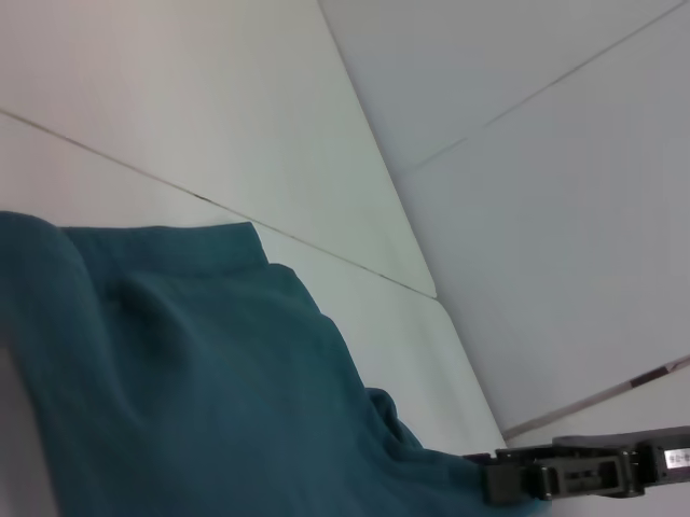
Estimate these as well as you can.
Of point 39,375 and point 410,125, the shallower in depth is point 39,375.
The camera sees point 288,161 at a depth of 0.643 m.
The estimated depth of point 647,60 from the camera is 0.771 m.
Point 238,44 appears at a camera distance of 0.683 m.
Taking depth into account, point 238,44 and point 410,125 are 0.331 m apart.
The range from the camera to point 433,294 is 0.844 m.
